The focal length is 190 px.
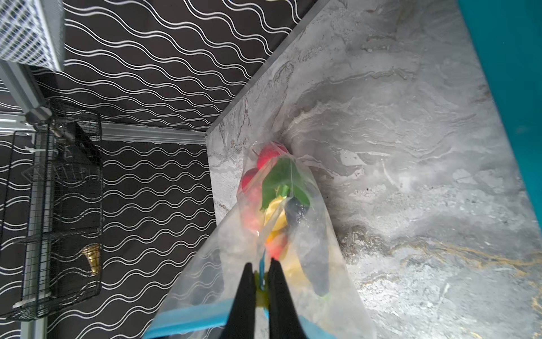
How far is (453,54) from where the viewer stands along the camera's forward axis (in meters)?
0.18

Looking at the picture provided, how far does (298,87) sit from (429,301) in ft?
1.03

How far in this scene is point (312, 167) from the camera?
1.023 feet

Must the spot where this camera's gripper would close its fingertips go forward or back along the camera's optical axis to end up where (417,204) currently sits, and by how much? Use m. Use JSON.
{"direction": "forward", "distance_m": 0.111}

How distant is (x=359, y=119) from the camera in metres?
0.25

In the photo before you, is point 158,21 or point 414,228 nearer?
point 414,228

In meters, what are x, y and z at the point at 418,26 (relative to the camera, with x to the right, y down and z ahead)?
(0.168, -0.137, 0.202)

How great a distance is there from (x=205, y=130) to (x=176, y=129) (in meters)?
0.10

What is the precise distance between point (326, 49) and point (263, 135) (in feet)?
0.62

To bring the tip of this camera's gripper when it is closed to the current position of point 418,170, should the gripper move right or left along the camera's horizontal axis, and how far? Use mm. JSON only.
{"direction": "right", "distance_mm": 171}

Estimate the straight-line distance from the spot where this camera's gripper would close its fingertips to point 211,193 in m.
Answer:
0.63

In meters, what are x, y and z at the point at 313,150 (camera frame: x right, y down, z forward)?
(0.085, -0.021, 0.309)

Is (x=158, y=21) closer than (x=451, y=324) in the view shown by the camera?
No

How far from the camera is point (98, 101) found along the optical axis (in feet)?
1.51

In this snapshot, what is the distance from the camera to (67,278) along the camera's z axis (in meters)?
0.43

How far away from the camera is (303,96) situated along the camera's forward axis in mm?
323

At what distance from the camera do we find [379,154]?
9.17 inches

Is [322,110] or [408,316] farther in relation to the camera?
[322,110]

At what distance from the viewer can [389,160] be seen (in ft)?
0.74

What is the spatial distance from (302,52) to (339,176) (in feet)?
0.68

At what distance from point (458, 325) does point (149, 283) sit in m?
0.61

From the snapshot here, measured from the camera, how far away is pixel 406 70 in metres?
0.21

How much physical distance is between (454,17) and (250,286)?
0.921ft

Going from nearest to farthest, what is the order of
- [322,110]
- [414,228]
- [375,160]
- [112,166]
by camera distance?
[414,228], [375,160], [322,110], [112,166]

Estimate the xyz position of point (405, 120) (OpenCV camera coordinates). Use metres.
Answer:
(0.162, -0.046, 0.212)

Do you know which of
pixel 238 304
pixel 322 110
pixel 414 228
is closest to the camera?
pixel 238 304

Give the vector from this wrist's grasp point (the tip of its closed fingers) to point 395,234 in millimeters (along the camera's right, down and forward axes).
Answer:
(158, 26, 127)
